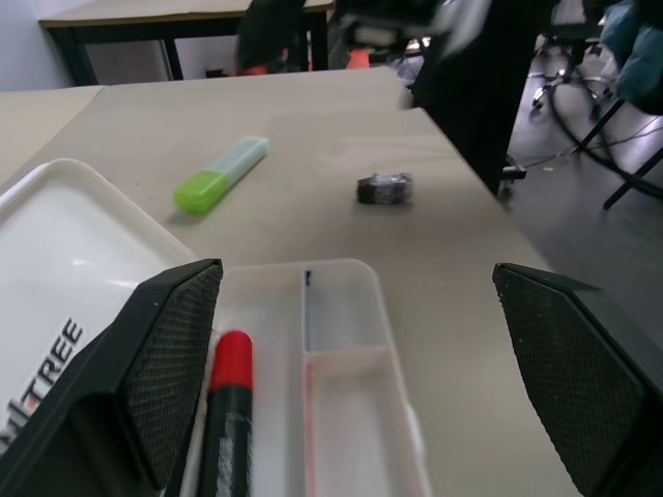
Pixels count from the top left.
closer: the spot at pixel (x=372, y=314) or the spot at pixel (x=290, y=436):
The spot at pixel (x=290, y=436).
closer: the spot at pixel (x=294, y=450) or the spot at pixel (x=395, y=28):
The spot at pixel (x=294, y=450).
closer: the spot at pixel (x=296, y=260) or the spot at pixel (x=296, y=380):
The spot at pixel (x=296, y=380).
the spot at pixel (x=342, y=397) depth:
169 millimetres.
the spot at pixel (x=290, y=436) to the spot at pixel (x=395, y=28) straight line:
211 millimetres.
